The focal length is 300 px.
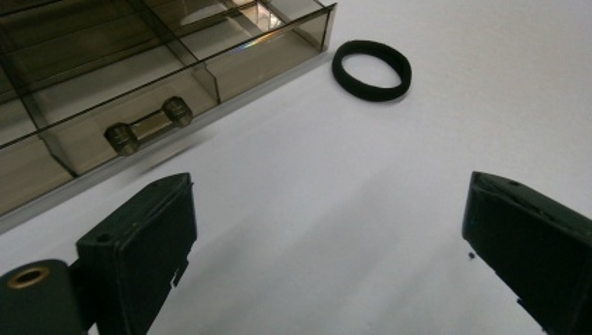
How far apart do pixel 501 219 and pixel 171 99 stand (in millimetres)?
126

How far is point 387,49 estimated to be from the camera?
0.187 meters

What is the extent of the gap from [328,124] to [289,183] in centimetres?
4.1

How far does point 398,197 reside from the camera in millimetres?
139

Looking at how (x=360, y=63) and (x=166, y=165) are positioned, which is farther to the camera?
(x=360, y=63)

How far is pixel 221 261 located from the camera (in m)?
0.118

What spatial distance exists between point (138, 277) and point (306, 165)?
94mm

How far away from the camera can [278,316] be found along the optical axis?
0.109m

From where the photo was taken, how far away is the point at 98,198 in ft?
0.418

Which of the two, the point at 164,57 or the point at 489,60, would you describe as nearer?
the point at 164,57

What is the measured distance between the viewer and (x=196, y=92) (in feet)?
0.458

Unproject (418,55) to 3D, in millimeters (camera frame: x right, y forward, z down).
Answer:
(79, 196, -73)

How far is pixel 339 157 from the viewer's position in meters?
0.148

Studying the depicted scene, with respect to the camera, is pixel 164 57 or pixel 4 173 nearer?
pixel 4 173

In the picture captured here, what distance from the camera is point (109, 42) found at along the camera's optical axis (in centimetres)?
17.4

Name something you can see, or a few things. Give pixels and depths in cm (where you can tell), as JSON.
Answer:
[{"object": "ring", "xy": [372, 69]}, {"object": "small handle", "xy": [148, 126], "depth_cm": 12.8}]

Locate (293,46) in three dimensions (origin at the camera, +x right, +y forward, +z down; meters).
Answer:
(-0.001, 0.163, -0.065)

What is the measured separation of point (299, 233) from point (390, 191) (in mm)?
47
